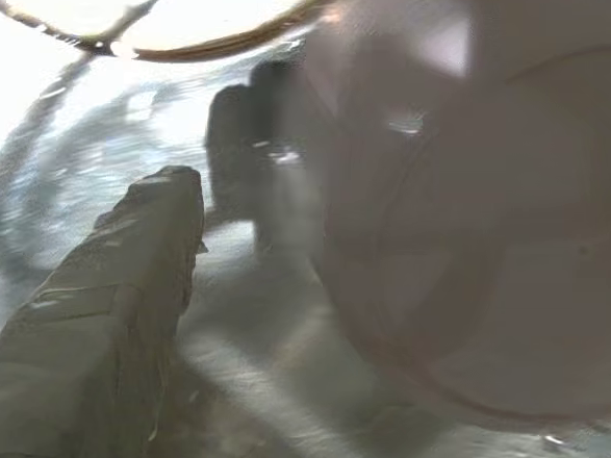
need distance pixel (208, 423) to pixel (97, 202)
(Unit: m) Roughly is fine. roughly 0.07 m
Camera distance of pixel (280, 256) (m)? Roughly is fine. roughly 0.19 m
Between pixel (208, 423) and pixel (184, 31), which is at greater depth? pixel (208, 423)
